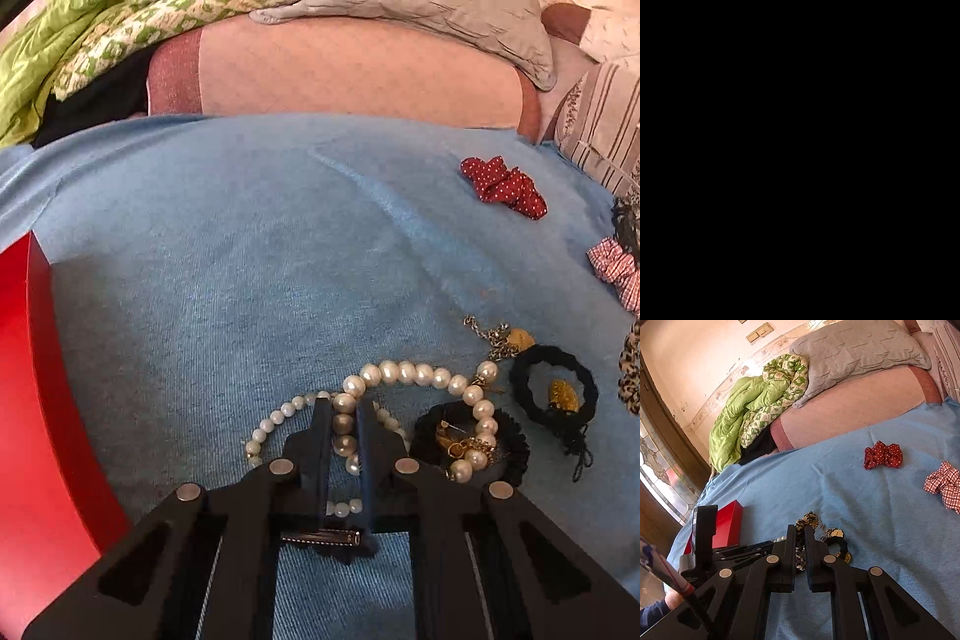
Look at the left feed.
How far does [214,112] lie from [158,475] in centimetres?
48.5

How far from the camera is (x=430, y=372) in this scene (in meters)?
0.13

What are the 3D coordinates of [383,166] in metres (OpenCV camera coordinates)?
(0.059, -0.150, 0.264)

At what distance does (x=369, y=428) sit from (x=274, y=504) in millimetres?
42

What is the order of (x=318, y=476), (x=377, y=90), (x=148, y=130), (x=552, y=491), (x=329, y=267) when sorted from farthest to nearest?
(x=377, y=90) → (x=148, y=130) → (x=329, y=267) → (x=552, y=491) → (x=318, y=476)

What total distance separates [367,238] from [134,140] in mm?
349

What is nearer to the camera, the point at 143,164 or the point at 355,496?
the point at 355,496

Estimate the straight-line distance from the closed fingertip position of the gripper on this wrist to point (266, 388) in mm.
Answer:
35

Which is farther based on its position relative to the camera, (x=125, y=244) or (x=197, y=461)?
(x=125, y=244)

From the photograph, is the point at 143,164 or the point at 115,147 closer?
the point at 143,164

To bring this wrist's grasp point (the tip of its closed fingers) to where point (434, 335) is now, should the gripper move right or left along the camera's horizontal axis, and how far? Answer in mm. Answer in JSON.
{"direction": "right", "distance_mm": 51}

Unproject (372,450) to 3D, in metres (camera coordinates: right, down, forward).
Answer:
(0.016, 0.040, 0.085)

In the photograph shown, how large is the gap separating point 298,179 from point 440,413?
0.21 metres

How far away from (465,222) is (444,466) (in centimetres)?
19.7

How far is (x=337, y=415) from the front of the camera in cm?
11.7

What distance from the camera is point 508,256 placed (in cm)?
20.4

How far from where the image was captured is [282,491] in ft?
0.24

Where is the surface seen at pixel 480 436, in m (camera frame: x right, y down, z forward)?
(0.067, 0.049, 0.107)

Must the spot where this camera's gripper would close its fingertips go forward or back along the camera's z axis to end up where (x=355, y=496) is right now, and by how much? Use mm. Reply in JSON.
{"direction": "back", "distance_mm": 26}

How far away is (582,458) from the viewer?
10.7 centimetres

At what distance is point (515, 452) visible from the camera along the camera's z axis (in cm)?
10.7

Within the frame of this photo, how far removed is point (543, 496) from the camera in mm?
98

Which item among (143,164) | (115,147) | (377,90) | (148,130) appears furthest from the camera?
(377,90)

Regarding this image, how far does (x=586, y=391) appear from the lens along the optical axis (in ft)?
0.39

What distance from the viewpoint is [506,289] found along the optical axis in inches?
7.07

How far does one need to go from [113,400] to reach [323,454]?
4.15 inches

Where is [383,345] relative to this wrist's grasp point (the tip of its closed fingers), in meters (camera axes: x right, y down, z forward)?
(0.022, -0.026, 0.018)
